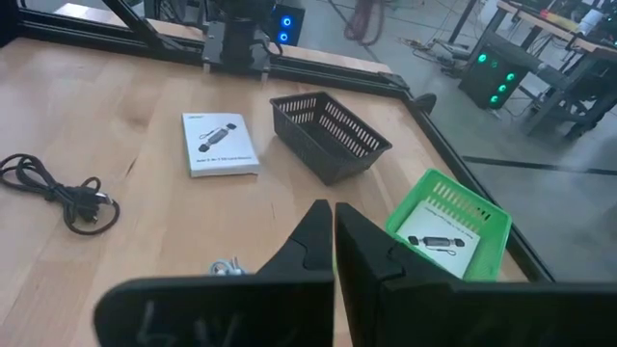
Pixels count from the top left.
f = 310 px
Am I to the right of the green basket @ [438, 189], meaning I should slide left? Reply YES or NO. NO
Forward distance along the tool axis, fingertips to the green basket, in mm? About 292 millimetres
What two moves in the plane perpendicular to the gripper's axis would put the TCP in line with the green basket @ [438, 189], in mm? Right by 165 millimetres / down by 113 millimetres
